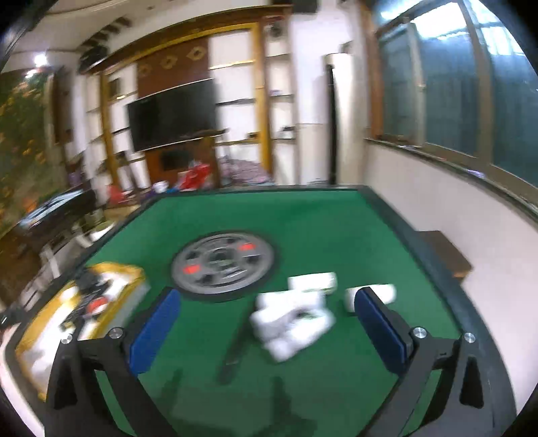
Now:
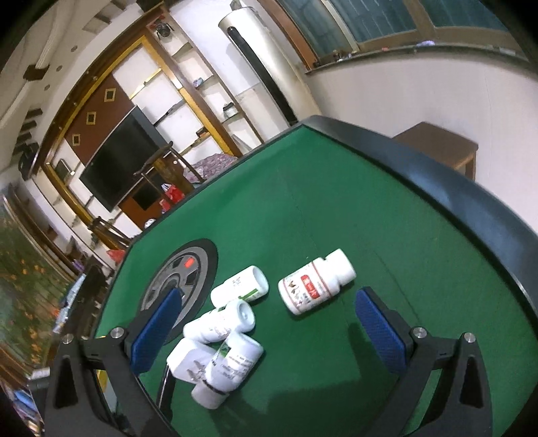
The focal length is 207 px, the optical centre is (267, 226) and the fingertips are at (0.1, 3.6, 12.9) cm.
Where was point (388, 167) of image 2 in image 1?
[413, 252]
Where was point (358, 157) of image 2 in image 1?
[393, 235]
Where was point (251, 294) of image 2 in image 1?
[327, 290]
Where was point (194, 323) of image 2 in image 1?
[274, 294]
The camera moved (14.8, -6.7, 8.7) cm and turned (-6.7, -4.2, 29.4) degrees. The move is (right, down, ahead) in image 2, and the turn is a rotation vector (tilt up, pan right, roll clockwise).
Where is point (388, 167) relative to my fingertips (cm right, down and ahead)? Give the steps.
Same point in image 1: (413, 252)
Lens distortion: too large to triangulate
Estimated depth ≈ 23.1 cm
Right of the camera ≈ 15.9 cm
Down from the camera ≈ -7.8 cm
From the fingertips = (right, down, depth) − fingertips = (15.9, -7.8, 23.1) − (0.1, 3.6, 12.9) = (15.8, -11.4, 10.2) cm
If I closed now, would that point be between the fingertips? no
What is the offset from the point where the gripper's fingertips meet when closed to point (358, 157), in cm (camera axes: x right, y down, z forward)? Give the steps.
Same point in image 1: (393, 235)
Lens distortion: too large to triangulate
Estimated depth ≈ 30.0 cm
Right of the camera ≈ 14.7 cm
Down from the camera ≈ -11.2 cm
From the fingertips = (right, down, depth) − fingertips = (14.7, -11.2, 30.0) − (0.1, 3.6, 12.9) = (14.6, -14.8, 17.1) cm
If I closed now, would that point be between the fingertips? no
